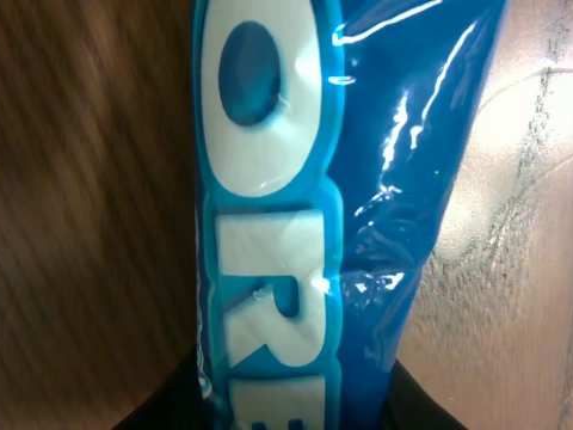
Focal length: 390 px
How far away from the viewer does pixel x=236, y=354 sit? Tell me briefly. Roughly 5.5 cm from the viewpoint.
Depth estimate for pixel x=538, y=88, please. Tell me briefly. Depth: 8.7 cm.
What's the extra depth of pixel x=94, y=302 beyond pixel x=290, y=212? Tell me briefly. Just about 4.6 cm.
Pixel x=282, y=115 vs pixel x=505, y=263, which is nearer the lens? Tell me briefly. Pixel x=282, y=115.
